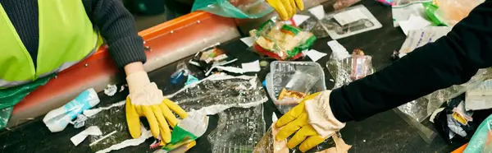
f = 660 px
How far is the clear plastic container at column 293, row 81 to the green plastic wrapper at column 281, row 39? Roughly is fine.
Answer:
17 cm.
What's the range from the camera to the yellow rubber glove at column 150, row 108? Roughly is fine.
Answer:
188 cm.
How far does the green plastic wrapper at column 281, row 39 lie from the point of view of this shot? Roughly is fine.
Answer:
215 cm.
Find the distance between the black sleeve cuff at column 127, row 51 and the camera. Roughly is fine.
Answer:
197 cm.
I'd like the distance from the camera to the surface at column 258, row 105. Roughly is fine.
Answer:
197 cm.
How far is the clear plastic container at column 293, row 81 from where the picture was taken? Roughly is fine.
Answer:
205 cm.
